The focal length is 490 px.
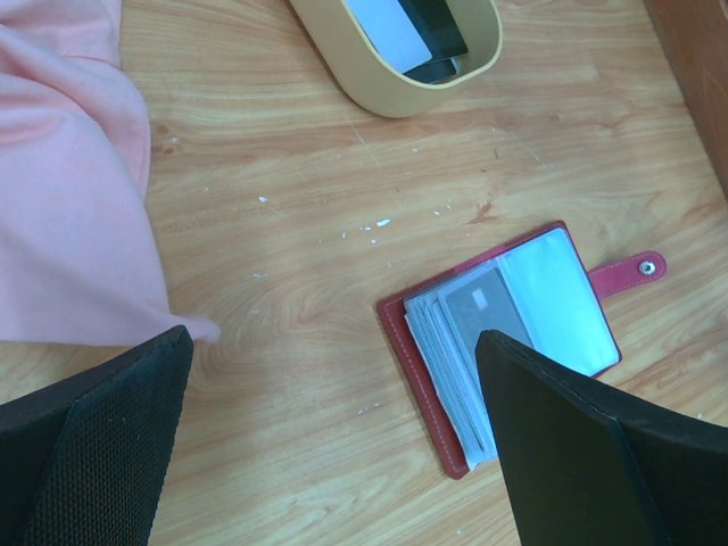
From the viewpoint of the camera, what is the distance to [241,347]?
0.756ft

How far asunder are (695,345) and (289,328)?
0.328 metres

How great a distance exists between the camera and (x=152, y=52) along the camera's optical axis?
23.9cm

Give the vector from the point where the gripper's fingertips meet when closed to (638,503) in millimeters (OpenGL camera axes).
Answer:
(49, -14, 76)

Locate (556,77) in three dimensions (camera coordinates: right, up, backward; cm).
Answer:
(14.5, 14.7, -37.8)

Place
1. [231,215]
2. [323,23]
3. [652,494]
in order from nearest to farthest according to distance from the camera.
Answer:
[652,494]
[231,215]
[323,23]

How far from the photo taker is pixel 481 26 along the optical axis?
30.5cm

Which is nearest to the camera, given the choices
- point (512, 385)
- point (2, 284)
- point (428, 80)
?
point (512, 385)

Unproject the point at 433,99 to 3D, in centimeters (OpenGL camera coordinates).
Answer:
(3.9, 9.7, -27.8)

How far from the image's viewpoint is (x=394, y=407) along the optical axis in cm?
26.1

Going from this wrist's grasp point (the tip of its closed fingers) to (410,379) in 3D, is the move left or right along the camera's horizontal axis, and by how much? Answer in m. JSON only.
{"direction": "right", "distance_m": 0.033}

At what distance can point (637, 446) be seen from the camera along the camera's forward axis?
74 millimetres

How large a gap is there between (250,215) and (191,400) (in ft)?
0.307

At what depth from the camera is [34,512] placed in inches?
2.78

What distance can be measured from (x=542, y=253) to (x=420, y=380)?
121mm

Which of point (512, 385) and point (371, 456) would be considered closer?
point (512, 385)

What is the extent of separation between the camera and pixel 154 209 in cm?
22.4

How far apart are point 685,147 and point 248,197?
0.393 meters

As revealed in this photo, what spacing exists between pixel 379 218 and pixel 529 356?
0.557ft

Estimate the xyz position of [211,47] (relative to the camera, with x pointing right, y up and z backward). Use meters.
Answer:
(-0.081, 0.119, -0.254)

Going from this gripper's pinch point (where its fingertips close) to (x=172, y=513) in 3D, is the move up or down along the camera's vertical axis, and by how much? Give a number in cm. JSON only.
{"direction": "down", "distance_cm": 8.3}

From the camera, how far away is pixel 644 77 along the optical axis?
1.414 ft

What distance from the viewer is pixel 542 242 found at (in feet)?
1.044

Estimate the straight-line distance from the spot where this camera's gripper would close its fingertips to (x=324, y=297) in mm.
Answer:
107

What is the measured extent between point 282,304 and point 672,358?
302 millimetres

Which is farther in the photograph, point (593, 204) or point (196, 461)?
point (593, 204)
